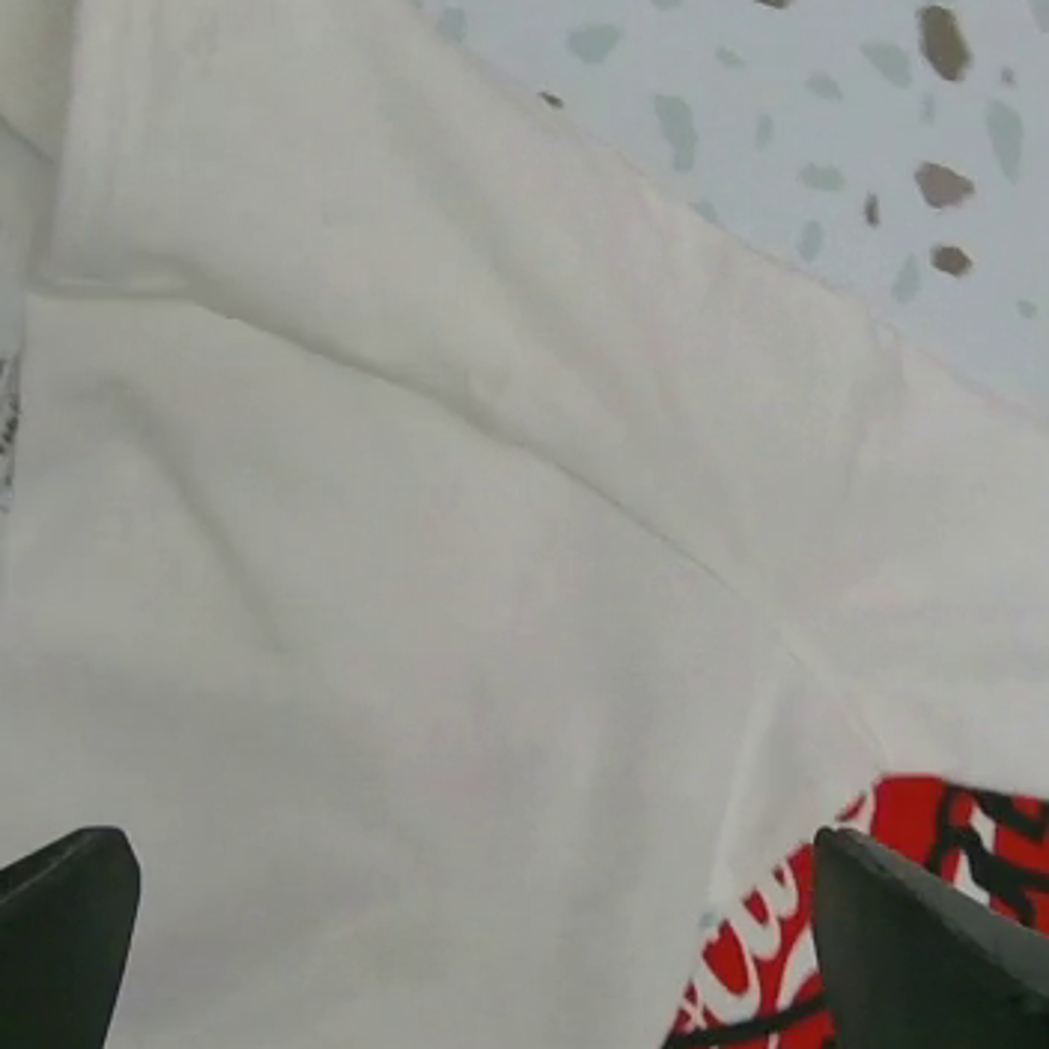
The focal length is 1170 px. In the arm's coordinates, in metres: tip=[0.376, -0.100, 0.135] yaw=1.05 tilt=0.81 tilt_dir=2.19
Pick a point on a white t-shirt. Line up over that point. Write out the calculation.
White t-shirt: pixel (502, 555)
Where the gripper would land: (264, 703)
Error right in the picture ~ 0.059 m
Error up in the picture ~ 0.032 m
Picture right, in the arm's axes = (cos(yaw), sin(yaw)) = (cos(1.05), sin(1.05)) = (0.498, 0.867)
Picture up, in the arm's axes = (-sin(yaw), cos(yaw)) = (-0.867, 0.498)
Move = error right * picture right + error up * picture up = 0.059 * (0.498, 0.867) + 0.032 * (-0.867, 0.498) = (0.002, 0.067) m
New position = tip + move = (0.376, -0.100) + (0.002, 0.067) = (0.378, -0.033) m
Length of the move = sqrt(0.002**2 + 0.067**2) = 0.067 m
Lined up to begin with (within 0.02 m)? 0.067 >= 0.02, so no
